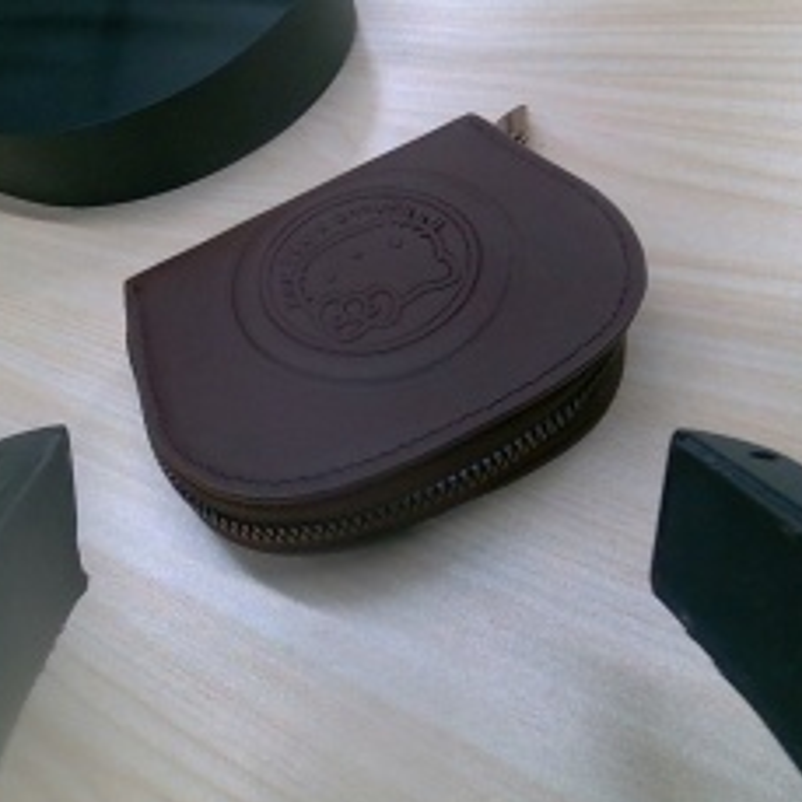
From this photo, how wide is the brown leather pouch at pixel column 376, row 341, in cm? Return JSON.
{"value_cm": 10.4}
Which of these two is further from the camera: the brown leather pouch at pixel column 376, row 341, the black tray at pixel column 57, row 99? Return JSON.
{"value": "black tray"}
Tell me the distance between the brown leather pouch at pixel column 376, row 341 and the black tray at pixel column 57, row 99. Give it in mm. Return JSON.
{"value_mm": 205}
